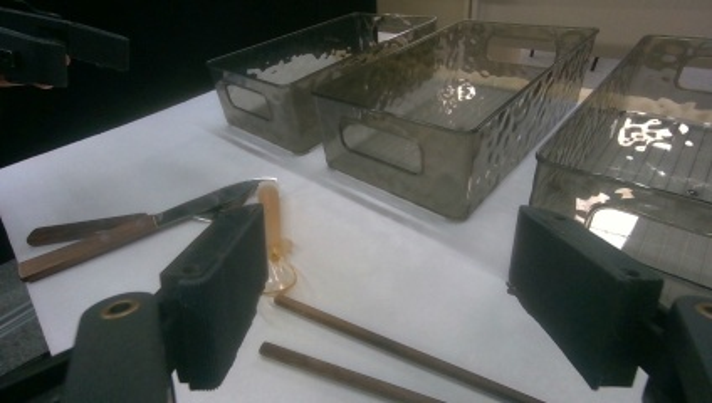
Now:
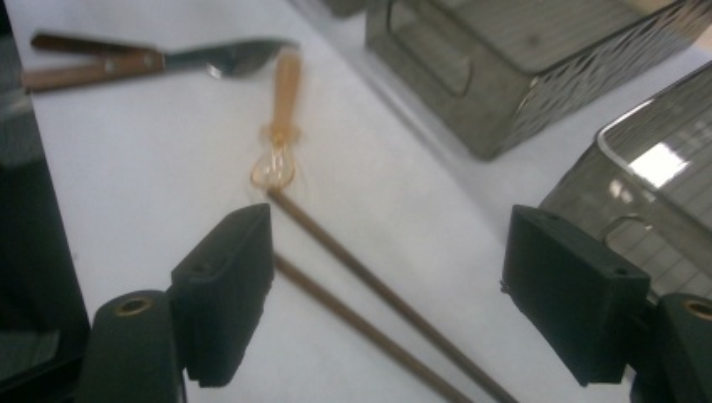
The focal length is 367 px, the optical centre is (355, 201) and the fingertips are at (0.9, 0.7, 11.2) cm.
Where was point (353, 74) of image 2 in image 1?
[325, 189]
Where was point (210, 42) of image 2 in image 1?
[195, 198]
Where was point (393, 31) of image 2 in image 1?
[350, 147]
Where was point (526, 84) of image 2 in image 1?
[468, 142]
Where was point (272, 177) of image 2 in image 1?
[276, 285]
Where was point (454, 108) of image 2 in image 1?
[418, 186]
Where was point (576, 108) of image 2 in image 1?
[516, 162]
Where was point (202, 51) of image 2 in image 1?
[188, 204]
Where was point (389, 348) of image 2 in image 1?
out of view
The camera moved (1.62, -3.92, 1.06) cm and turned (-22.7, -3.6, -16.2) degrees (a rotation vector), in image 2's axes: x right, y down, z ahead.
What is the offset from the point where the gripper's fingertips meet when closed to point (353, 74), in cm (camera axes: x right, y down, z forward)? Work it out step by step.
Same point in image 1: (325, 189)
Lens distortion: small
Corrected for the turn = (325, 189) rotated by (22.7, 3.6, 16.2) degrees = (373, 30)
Parallax in y = 30 − 74 = -44 px
Pixels from centre = 30 − 201 = -171 px
Depth = (focal length × move down − pixels from centre × move ahead) / parallax = (367 × (-3.92) − (-171) × 1.06) / (-44) = (-1438.64 − (-181.26)) / (-44) = -1257.38 / (-44) = 28.6 cm
Right of the camera = (x − centre x) × depth / focal length = (353 − 355) × 28.6 / 367 = -0.2 cm
Down from the camera = (y − centre y) × depth / focal length = (74 − 201) × 28.6 / 367 = -9.9 cm
From the fingertips = (right, down, depth) − fingertips = (-0.2, -9.9, 28.6) − (0.9, 0.7, 11.2) = (-1.1, -10.6, 17.4) cm
Between the fingers? no
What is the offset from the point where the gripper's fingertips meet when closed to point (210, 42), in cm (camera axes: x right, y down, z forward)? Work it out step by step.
Same point in image 1: (195, 198)
Lens distortion: small
Corrected for the turn = (195, 198) rotated by (22.7, 3.6, 16.2) degrees = (235, 1)
Parallax in y = 1 − 42 = -41 px
Pixels from centre = 1 − 201 = -200 px
Depth = (focal length × move down − pixels from centre × move ahead) / parallax = (367 × (-3.92) − (-200) × 1.06) / (-41) = (-1438.64 − (-212)) / (-41) = -1226.64 / (-41) = 29.9 cm
Right of the camera ≈ -12.0 cm
Down from the camera ≈ -13.1 cm
From the fingertips = (right, down, depth) − fingertips = (-12.0, -13.1, 29.9) − (0.9, 0.7, 11.2) = (-12.9, -13.8, 18.7) cm
Between the fingers? no
